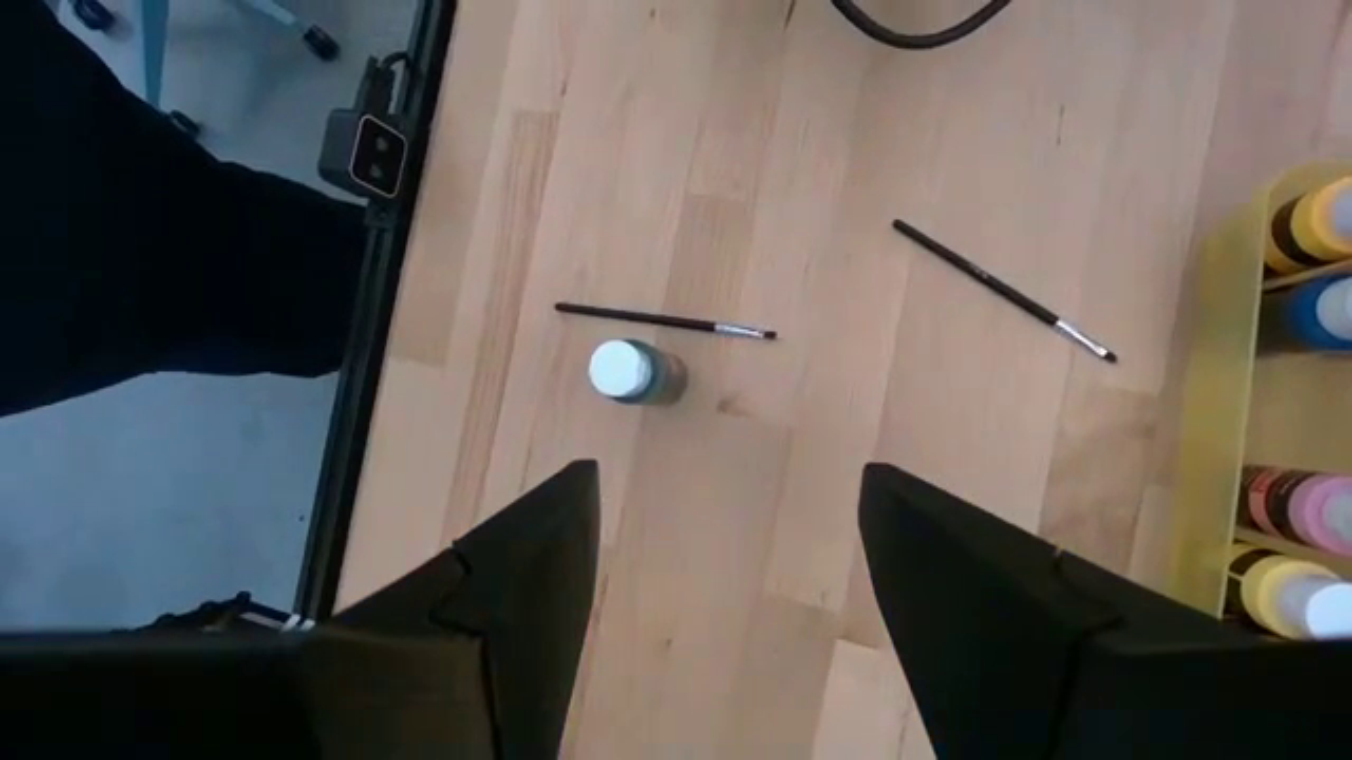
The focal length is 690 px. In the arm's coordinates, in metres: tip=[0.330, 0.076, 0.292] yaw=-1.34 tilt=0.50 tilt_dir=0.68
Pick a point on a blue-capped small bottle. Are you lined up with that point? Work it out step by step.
Blue-capped small bottle: at (636, 372)
Spot straight below the gripper: (810, 448)
Error right in the image ≈ -0.077 m
Error up in the image ≈ 0.038 m
Image right, in the arm's axes = (cos(yaw), sin(yaw)) = (cos(-1.34), sin(-1.34)) = (0.229, -0.973)
Image up, in the arm's axes = (-sin(yaw), cos(yaw)) = (0.973, 0.229)
Move = error right * image right + error up * image up = -0.077 * (0.229, -0.973) + 0.038 * (0.973, 0.229) = (0.019, 0.084) m
Goal = tip + move = (0.330, 0.076) + (0.019, 0.084) = (0.349, 0.160) m
Distance to move = sqrt(0.019^2 + 0.084^2) = 0.086 m
Lined up (within 0.02 m)? 0.086 >= 0.02, so no
